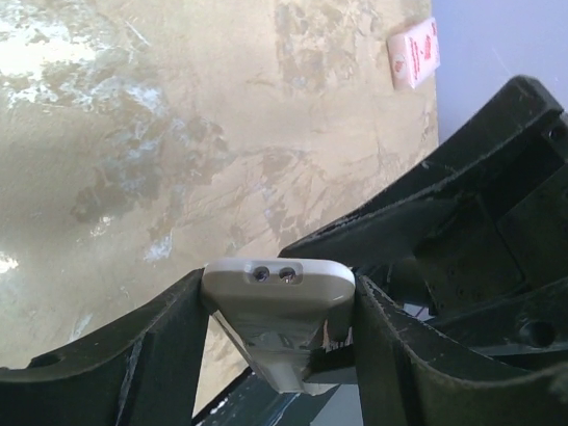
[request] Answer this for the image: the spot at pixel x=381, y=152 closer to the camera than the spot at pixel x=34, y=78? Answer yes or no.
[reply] No.
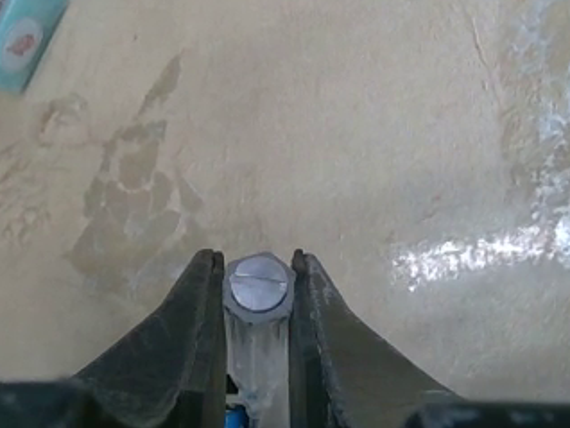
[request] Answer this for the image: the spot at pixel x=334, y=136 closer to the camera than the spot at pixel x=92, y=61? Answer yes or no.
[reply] Yes.
